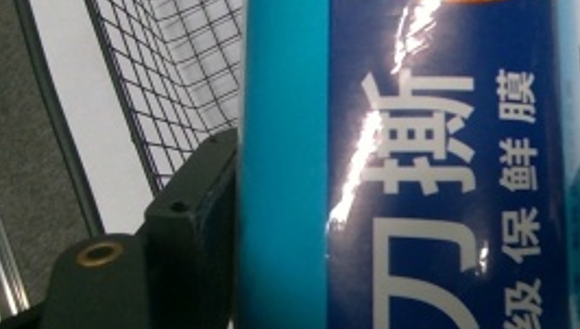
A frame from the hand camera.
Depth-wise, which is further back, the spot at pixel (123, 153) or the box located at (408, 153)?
spot at pixel (123, 153)
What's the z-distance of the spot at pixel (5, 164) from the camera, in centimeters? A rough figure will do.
112
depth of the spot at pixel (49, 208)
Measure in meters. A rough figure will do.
1.08
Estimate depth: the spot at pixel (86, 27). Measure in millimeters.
270
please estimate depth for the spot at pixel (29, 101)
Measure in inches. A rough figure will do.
44
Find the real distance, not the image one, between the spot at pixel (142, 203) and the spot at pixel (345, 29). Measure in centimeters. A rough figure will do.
23
